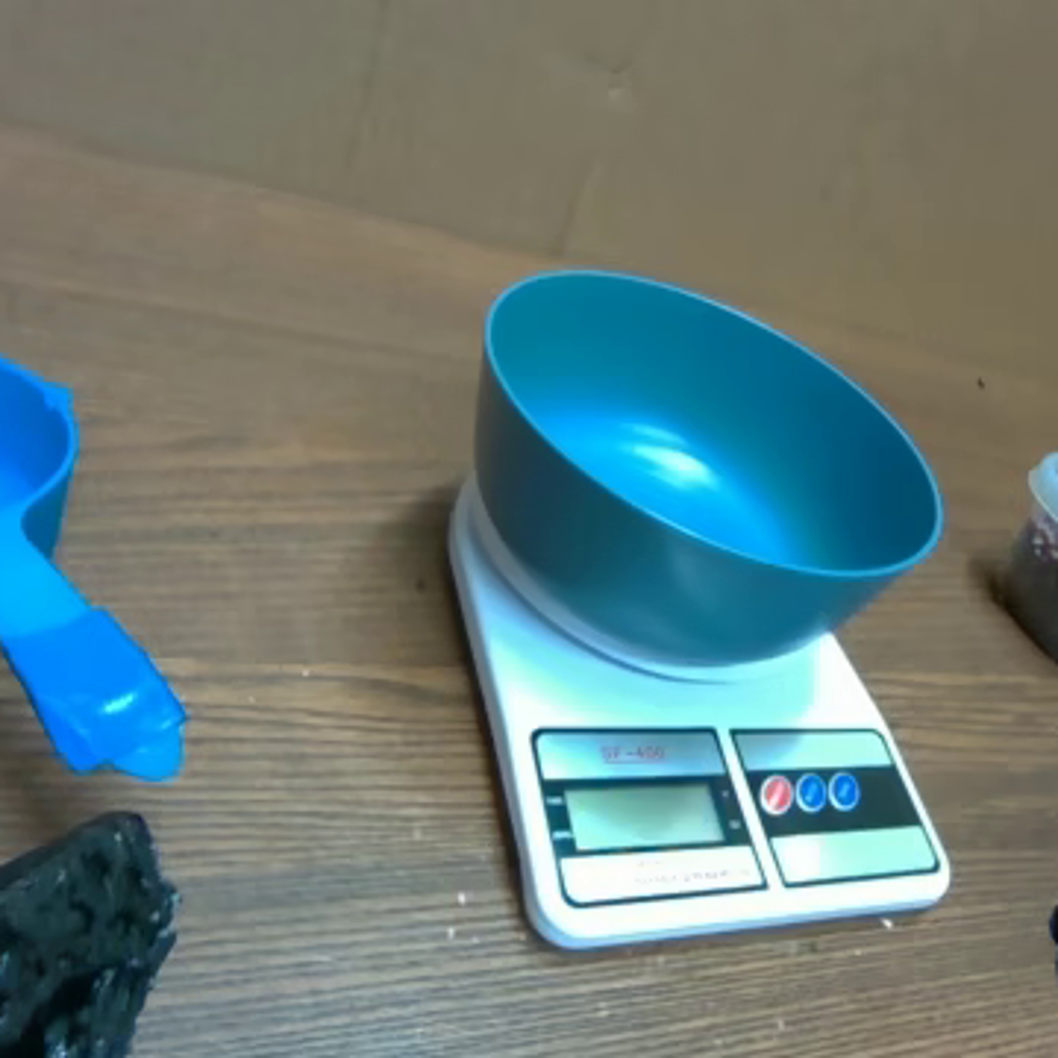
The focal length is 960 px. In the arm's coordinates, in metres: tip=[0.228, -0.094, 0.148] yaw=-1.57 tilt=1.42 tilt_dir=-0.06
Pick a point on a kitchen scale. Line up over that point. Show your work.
Kitchen scale: pixel (712, 797)
Where the gripper would land: below the picture
Offset right in the picture ≈ 0.087 m
Offset up in the picture ≈ 0.140 m
Picture right, in the arm's axes = (cos(yaw), sin(yaw)) = (cos(-1.57), sin(-1.57)) = (0.001, -1.000)
Picture up, in the arm's axes = (-sin(yaw), cos(yaw)) = (1.000, 0.001)
Move = offset right · picture right + offset up · picture up = 0.087 · (0.001, -1.000) + 0.140 · (1.000, 0.001) = (0.140, -0.087) m
Target = tip + move = (0.228, -0.094) + (0.140, -0.087) = (0.368, -0.181) m
Distance to move = √(0.140² + (-0.087)²) = 0.165 m
Lined up before the move (within 0.02 m)? 0.165 ≥ 0.02, so no
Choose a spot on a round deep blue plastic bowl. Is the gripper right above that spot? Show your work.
Round deep blue plastic bowl: pixel (706, 486)
Where the gripper would land: below the picture
Offset right in the picture ≈ 0.081 m
Offset up in the picture ≈ 0.282 m
Picture right, in the arm's axes = (cos(yaw), sin(yaw)) = (cos(-1.57), sin(-1.57)) = (0.001, -1.000)
Picture up, in the arm's axes = (-sin(yaw), cos(yaw)) = (1.000, 0.001)
Move = offset right · picture right + offset up · picture up = 0.081 · (0.001, -1.000) + 0.282 · (1.000, 0.001) = (0.282, -0.081) m
Target = tip + move = (0.228, -0.094) + (0.282, -0.081) = (0.510, -0.175) m
Distance to move = √(0.282² + (-0.081)²) = 0.293 m
Lined up (within 0.02 m)? 0.293 ≥ 0.02, so no
